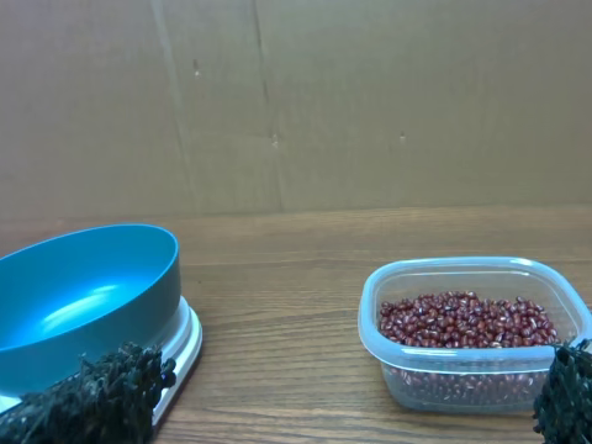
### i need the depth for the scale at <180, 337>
33.4 centimeters

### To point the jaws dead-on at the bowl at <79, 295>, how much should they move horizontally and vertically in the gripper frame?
left by 26.0 centimeters / down by 14.6 centimeters

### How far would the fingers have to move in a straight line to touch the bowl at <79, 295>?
37.9 centimeters

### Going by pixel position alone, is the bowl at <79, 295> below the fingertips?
no

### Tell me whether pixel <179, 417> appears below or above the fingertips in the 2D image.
below

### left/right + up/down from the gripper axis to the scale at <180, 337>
left by 14.9 centimeters / down by 15.7 centimeters

